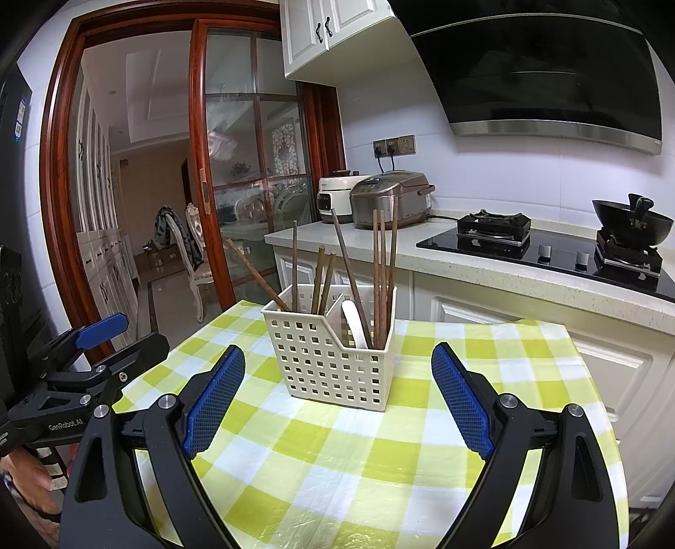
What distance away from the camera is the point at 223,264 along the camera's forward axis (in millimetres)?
1187

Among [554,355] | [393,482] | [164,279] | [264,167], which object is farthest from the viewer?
[164,279]

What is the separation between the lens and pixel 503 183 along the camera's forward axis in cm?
85.1

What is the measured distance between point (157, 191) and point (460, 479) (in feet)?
18.584

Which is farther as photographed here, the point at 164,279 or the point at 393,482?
the point at 164,279

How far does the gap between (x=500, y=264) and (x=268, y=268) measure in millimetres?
1201

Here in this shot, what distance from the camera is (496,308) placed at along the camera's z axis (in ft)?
1.659

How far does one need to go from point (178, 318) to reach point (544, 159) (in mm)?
3074

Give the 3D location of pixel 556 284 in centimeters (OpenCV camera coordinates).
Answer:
(41.2, 0.9, 36.7)

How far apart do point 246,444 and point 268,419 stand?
0.051 metres

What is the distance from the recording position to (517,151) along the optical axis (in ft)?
2.462

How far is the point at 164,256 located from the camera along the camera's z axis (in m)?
4.608

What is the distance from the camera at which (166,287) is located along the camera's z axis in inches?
133.23

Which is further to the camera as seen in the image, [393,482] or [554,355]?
[554,355]

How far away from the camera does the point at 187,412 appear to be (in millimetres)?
68

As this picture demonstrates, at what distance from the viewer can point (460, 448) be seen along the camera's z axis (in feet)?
0.754

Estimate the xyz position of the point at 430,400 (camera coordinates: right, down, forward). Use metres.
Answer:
(0.124, 0.164, 0.313)
